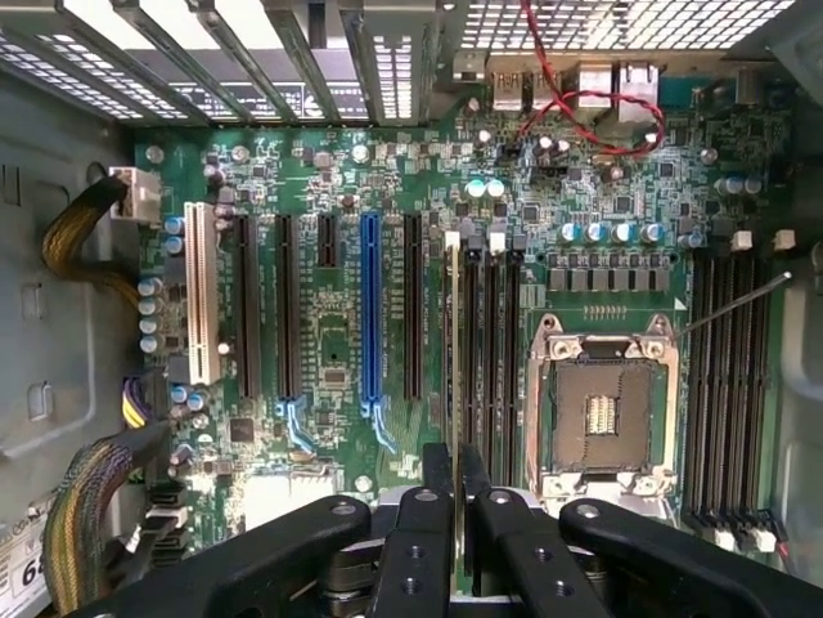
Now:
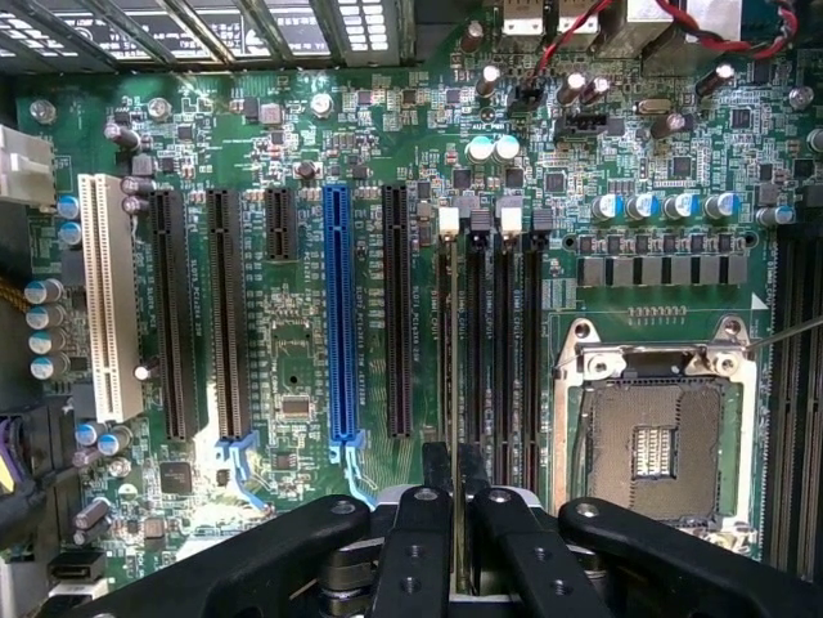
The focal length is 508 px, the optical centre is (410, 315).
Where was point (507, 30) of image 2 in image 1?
[496, 106]
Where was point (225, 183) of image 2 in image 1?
[286, 209]
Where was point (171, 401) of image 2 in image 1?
[244, 370]
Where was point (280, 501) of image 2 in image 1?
[321, 449]
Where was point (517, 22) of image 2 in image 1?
[503, 101]
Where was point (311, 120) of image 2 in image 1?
[352, 164]
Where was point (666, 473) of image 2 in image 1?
[611, 431]
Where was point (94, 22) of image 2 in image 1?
[194, 89]
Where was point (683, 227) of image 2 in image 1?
[624, 248]
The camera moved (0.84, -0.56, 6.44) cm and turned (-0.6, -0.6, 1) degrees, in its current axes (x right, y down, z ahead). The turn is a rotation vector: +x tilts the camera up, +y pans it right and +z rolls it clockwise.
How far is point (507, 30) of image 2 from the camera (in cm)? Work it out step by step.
In image 1: (496, 106)
Lens distortion: small
With the camera's turn undone = (496, 106) rotated by (0.6, 0.6, -1) degrees = (498, 98)
Disparity in y = 98 - 30 = 68 px
Pixels from centre = 98 - 315 = -217 px
Depth = (focal length * move down - pixels from centre * move ahead) / disparity = (508 * (-0.56) - (-217) * 6.44) / 68 = (-284.48 - (-1397.48)) / 68 = 1113 / 68 = 16.4 cm
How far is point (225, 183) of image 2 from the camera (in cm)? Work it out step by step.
In image 1: (286, 209)
Lens distortion: small
With the camera's turn undone = (286, 209) rotated by (0.6, 0.6, -1) degrees = (289, 206)
Disparity in x = 289 - 225 = 64 px
Pixels from centre = 289 - 410 = -121 px
Depth = (focal length * move right - pixels from centre * move ahead) / disparity = (508 * 0.84 - (-121) * 6.44) / 64 = (426.72 - (-779.24)) / 64 = 1205.96 / 64 = 18.8 cm
